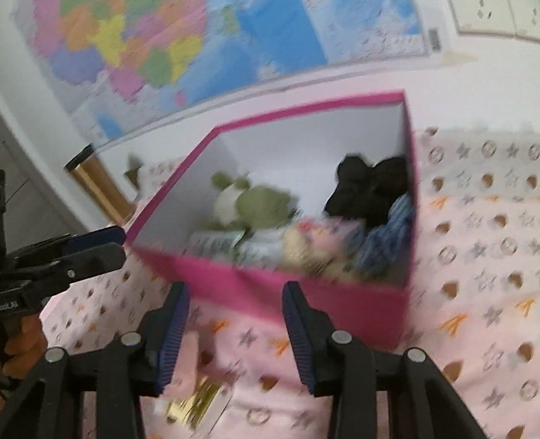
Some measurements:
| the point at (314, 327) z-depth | 3.3 inches. |
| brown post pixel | (104, 185) |
